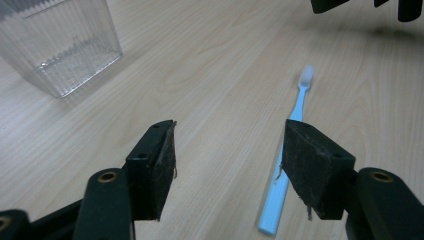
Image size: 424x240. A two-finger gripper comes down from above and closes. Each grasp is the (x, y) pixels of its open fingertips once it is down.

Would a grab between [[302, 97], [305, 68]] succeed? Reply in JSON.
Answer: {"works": true}

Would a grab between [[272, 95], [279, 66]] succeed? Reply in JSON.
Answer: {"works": false, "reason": "misses"}

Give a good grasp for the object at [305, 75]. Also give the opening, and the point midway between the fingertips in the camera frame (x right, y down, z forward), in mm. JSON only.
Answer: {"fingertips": [[288, 78], [320, 87]], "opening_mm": 36, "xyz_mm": [104, -42, 245]}

